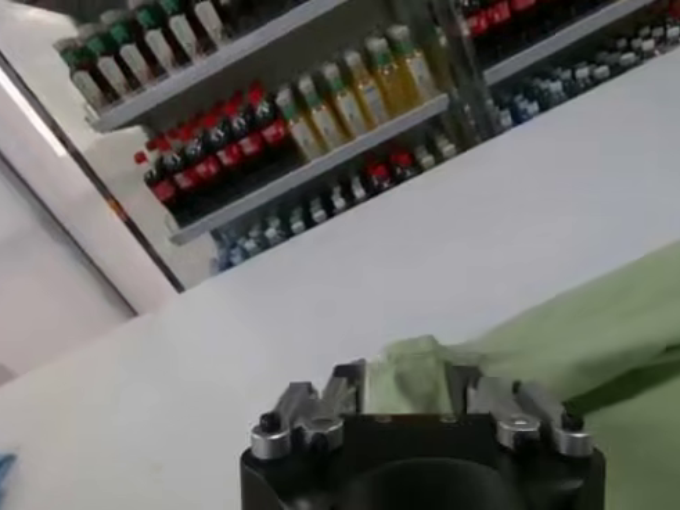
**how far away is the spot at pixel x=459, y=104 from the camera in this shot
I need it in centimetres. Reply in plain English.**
The spot at pixel x=459, y=104 sits 118.4 cm from the camera.

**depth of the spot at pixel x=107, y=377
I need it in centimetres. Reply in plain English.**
Measured from the camera, the spot at pixel x=107, y=377 is 57.1 cm away.

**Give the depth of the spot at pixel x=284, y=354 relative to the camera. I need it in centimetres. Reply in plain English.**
Along the camera's viewing axis, the spot at pixel x=284, y=354 is 42.4 cm out.

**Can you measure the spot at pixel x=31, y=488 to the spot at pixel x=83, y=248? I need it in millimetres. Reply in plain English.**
Taking depth into account, the spot at pixel x=31, y=488 and the spot at pixel x=83, y=248 are 1769 mm apart.

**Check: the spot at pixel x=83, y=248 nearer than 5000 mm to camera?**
Yep.

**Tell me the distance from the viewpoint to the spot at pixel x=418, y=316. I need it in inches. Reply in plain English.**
The camera sees the spot at pixel x=418, y=316 at a depth of 14.6 in.

